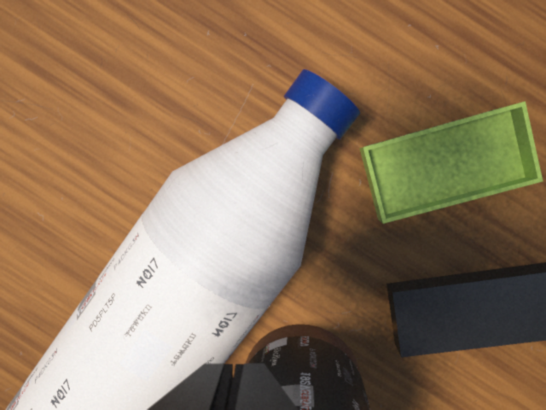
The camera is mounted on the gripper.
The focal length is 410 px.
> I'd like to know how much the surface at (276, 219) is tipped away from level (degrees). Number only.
37
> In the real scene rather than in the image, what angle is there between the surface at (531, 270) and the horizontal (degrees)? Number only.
89
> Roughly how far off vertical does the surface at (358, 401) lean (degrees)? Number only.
0
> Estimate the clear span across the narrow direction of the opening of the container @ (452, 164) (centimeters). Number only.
3.4
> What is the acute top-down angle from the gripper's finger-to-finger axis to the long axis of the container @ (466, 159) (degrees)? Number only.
16
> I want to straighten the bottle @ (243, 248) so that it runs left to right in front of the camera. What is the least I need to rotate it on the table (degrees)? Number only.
53
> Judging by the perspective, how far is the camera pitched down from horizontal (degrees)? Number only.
82
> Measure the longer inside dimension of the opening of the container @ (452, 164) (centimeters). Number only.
7.1
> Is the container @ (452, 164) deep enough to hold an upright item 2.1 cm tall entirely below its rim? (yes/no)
No
